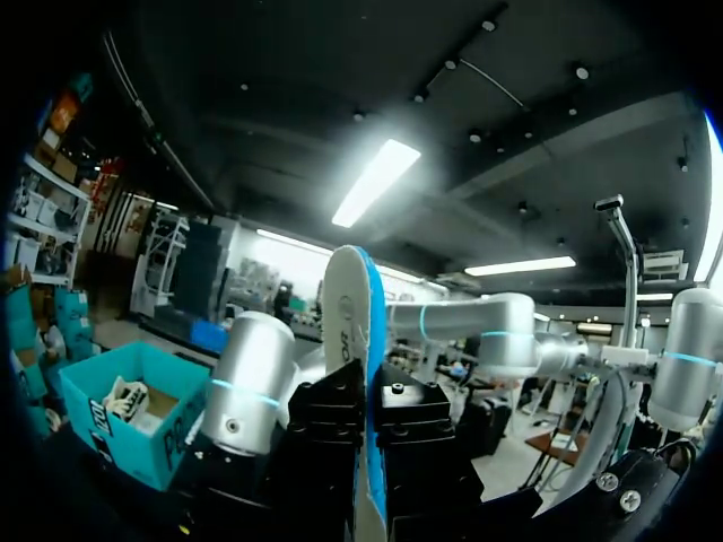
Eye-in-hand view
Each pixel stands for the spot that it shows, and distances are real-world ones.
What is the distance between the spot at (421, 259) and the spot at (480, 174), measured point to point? Approximately 313 cm.
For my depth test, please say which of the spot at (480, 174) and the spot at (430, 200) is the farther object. The spot at (430, 200).
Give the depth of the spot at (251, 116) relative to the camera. Approximately 210 cm.
